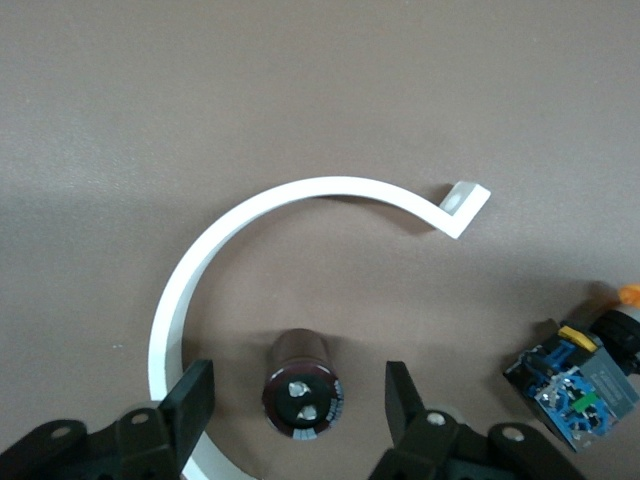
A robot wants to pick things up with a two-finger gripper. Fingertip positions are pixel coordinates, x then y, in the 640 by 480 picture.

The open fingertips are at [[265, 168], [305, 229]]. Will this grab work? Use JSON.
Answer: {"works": true}

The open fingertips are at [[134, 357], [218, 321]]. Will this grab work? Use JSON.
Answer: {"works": true}

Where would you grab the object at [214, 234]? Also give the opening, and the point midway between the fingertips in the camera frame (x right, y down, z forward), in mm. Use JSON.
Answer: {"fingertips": [[257, 170], [290, 233]], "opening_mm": 32, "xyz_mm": [-22, -19, 176]}

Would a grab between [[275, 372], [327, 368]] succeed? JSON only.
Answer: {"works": false, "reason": "too_narrow"}

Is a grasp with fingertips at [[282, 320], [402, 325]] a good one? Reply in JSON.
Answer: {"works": false, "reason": "slips"}

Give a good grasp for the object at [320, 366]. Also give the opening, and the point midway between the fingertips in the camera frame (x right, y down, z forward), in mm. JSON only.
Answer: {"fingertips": [[242, 375], [359, 364]], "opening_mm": 52, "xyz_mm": [-10, 56, 172]}

